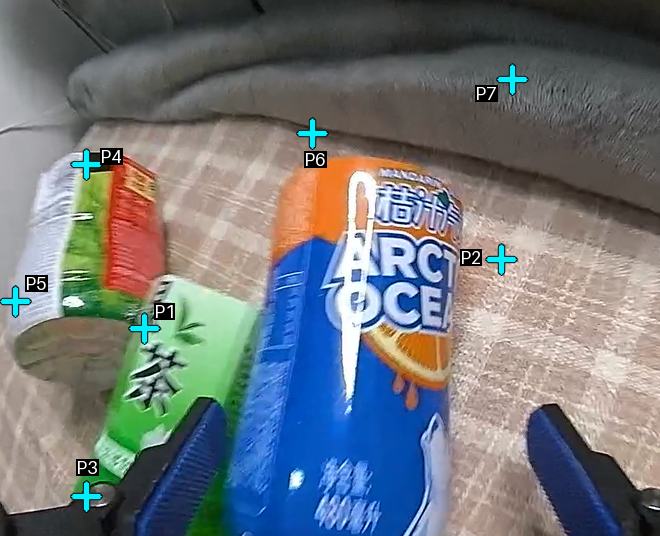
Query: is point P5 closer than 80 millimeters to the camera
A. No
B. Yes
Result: A
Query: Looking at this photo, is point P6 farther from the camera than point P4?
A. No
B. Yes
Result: B
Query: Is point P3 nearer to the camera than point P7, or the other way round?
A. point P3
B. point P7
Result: A
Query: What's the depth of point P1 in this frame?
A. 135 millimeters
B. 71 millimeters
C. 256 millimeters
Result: A
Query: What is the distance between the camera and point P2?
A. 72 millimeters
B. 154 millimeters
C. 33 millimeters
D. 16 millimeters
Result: B
